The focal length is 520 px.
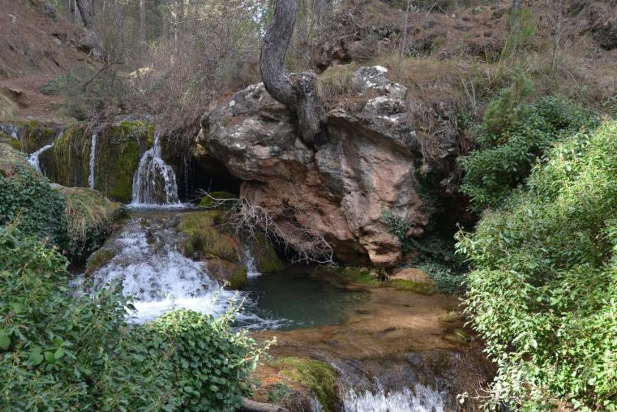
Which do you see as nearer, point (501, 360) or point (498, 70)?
point (501, 360)

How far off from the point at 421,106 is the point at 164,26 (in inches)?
409

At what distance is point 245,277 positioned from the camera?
9.90 meters

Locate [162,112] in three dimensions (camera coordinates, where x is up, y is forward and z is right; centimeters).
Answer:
(234, 1350, -367)

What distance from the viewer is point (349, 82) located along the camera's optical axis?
10.9 meters

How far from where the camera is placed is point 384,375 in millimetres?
5908

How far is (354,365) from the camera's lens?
19.7 feet

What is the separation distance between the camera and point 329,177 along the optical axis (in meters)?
10.8

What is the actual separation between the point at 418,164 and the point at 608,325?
263 inches

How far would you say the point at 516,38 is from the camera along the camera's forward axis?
37.8ft

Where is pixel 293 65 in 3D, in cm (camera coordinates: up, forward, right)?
(353, 1341, -35)

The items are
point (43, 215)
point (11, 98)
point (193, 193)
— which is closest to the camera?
point (43, 215)

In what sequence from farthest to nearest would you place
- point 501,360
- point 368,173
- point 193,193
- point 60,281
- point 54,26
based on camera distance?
point 54,26 > point 193,193 > point 368,173 > point 501,360 > point 60,281

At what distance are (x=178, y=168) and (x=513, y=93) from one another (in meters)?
7.76

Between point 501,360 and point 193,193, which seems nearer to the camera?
point 501,360

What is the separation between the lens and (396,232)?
10281mm

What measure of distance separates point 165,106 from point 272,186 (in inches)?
166

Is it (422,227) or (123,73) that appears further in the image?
(123,73)

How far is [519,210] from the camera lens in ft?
20.9

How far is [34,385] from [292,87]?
8.39 metres

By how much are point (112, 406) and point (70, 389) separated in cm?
26

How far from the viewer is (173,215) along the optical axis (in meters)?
10.5

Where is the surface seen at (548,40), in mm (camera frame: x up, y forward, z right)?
(3994, 12537, 5815)
